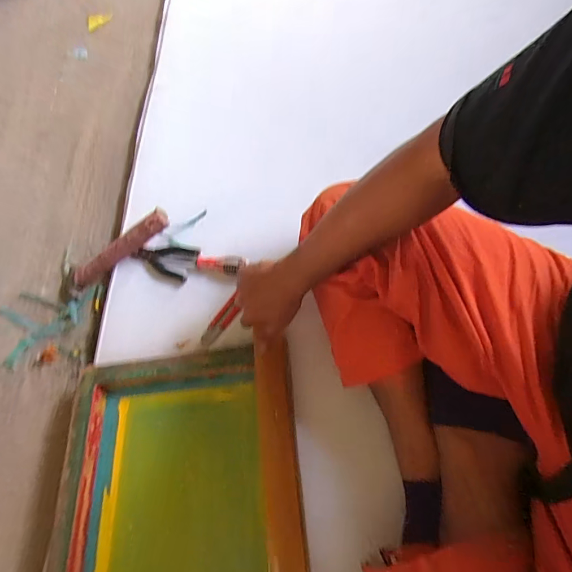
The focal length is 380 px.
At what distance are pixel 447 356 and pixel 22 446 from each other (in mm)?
700

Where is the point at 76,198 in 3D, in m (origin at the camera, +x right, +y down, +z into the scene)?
(-0.501, -0.210, 0.916)

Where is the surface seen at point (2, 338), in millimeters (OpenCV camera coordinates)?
(-552, 103, 748)

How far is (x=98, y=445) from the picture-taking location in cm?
60.6

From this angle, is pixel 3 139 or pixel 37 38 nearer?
pixel 3 139

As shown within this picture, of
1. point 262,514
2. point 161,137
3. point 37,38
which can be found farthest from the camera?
point 37,38

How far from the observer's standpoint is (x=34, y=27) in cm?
115.8

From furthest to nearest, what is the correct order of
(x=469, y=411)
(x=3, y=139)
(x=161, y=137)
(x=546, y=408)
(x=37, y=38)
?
(x=37, y=38), (x=3, y=139), (x=161, y=137), (x=469, y=411), (x=546, y=408)

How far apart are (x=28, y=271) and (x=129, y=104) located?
1.666 ft

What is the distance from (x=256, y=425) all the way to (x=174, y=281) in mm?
306

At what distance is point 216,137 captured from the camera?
695 mm

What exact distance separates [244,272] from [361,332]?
187mm

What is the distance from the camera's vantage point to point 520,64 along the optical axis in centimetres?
29.3

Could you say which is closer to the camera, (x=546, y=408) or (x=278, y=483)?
(x=546, y=408)

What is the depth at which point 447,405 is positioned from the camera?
1.596ft

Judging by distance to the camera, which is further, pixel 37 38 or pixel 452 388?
pixel 37 38

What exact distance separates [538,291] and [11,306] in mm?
919

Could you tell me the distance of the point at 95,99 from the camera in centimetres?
101.0

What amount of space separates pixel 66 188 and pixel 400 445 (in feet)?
2.984

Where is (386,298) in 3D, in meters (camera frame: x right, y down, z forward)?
(0.131, 0.017, 0.503)

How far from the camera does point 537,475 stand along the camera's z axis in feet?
1.351

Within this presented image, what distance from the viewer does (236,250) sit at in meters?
0.830

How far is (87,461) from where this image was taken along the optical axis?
59.4cm
